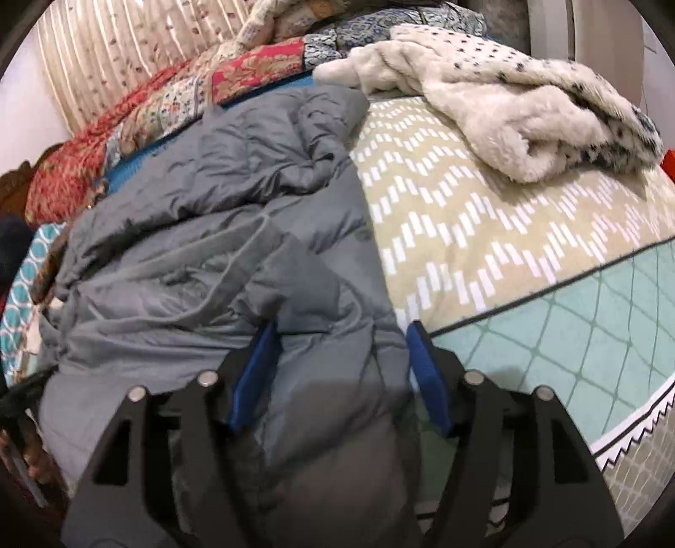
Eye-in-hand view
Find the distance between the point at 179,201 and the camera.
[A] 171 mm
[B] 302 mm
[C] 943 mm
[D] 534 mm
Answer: [A]
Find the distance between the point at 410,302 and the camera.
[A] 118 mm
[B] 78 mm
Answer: [A]
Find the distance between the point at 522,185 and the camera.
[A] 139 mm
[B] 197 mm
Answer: [A]
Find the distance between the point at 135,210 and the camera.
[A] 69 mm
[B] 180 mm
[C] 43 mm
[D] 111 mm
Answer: [B]
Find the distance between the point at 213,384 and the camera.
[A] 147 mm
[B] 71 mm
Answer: [B]
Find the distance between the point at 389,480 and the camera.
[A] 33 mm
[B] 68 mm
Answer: [B]
